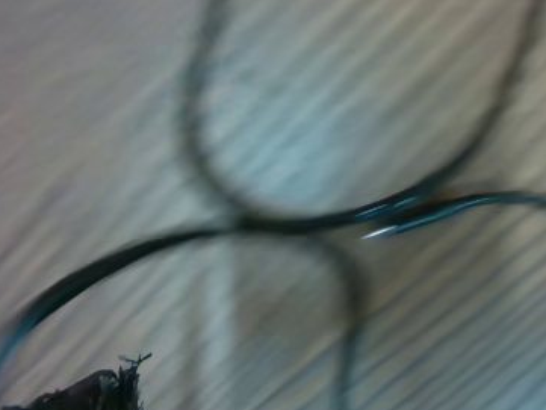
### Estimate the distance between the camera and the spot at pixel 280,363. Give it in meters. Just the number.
0.199

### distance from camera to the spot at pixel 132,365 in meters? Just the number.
0.209

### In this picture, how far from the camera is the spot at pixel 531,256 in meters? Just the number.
0.183

